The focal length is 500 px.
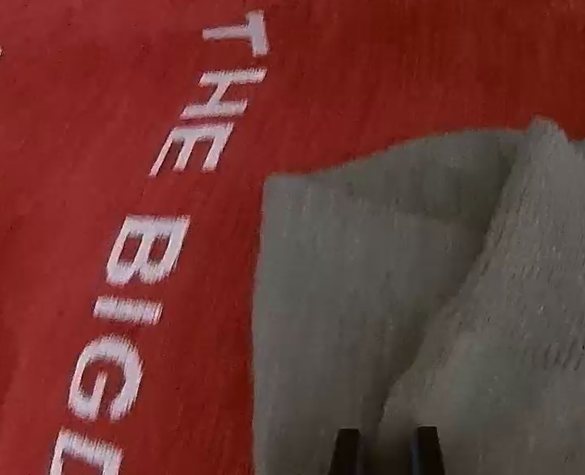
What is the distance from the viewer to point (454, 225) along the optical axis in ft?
0.550

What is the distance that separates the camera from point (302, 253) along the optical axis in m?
0.172

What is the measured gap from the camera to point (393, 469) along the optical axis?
0.124 m

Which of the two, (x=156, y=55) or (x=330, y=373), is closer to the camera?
(x=330, y=373)

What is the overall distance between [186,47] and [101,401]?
186 mm

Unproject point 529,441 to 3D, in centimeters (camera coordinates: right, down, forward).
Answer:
(7.1, 6.1, 13.0)

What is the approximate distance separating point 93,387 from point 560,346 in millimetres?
176

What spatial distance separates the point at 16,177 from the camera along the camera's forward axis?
0.254 m

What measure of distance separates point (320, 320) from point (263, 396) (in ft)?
0.100

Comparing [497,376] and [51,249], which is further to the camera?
[51,249]

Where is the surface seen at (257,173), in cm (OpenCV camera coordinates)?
(-1.5, -2.7, 21.4)

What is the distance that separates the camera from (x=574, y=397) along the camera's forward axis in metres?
0.134

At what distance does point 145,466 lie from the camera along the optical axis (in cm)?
16.6

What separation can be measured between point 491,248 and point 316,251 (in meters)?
0.059

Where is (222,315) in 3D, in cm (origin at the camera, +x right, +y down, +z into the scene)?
(-2.7, 2.9, 18.6)

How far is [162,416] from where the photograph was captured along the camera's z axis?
0.174 m

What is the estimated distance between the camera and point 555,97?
0.658 ft

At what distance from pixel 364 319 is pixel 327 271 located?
0.069 feet

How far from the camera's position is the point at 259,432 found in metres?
0.145

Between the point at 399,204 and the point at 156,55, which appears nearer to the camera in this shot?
the point at 399,204

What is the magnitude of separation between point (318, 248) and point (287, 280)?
0.015 metres
